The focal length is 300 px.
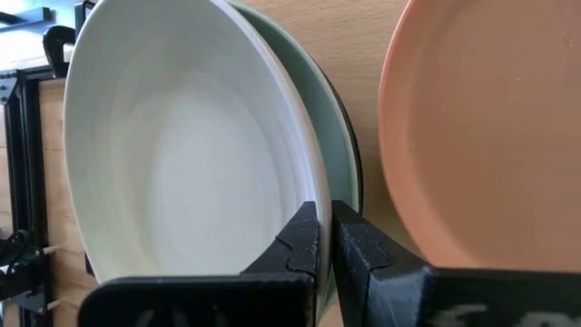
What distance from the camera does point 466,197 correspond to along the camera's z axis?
0.136 meters

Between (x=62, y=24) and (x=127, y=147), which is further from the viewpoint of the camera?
(x=62, y=24)

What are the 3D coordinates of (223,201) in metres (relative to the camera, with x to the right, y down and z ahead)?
(-0.041, 0.021, 0.168)

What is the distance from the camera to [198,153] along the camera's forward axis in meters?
0.174

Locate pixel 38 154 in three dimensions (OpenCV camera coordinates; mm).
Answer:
(-478, -16, 540)

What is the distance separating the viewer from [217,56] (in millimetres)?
146

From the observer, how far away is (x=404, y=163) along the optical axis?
13.3 centimetres

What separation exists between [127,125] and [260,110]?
104 mm

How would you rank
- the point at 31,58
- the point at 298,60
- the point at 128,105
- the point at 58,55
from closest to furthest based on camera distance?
1. the point at 298,60
2. the point at 128,105
3. the point at 58,55
4. the point at 31,58

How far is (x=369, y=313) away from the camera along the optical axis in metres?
0.062

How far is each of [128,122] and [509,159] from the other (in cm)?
21.6

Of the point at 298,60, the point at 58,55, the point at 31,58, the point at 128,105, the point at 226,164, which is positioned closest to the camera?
the point at 298,60

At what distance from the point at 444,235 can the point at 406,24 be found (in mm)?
94

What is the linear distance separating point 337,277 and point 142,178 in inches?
6.34

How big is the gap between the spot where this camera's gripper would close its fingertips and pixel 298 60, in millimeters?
65

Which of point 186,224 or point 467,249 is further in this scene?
point 186,224

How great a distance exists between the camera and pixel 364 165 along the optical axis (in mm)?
169

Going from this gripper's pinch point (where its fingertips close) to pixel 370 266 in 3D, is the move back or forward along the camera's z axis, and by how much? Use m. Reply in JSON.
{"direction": "back", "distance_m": 0.047}

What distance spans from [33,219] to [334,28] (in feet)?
2.163

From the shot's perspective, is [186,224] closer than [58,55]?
Yes

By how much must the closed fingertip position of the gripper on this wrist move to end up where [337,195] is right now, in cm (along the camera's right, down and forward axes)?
(0.7, -0.5, 1.4)

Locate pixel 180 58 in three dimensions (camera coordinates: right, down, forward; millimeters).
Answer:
(-63, -58, 160)

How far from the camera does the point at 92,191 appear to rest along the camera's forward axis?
196mm

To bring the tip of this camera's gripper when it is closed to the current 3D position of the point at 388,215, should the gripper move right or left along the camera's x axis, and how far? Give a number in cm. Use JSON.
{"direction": "right", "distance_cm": 4.1}

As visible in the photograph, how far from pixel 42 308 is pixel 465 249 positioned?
28.40 inches

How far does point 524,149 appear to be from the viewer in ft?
0.436

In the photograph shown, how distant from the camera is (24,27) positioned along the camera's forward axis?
0.529 meters
